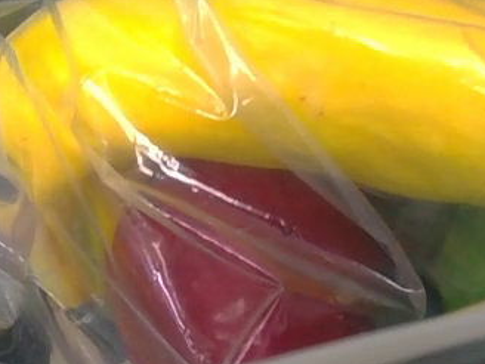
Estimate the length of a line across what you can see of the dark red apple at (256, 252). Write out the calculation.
Actual size ~ 4.5 cm
Opposite edges: (108, 293), (355, 225)
Apparent size = sqrt((355 - 108)**2 + (293 - 225)**2) = 256 px
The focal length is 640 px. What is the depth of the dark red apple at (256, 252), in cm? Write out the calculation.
Distance = focal length * actual size / apparent size = 640 * 4.5 / 256 = 11.2 cm
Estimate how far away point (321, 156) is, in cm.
10.3
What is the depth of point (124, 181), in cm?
10.9
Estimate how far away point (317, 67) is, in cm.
9.9
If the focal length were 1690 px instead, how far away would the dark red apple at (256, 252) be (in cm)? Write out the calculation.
Distance = focal length * actual size / apparent size = 1690 * 4.5 / 256 = 29.7 cm
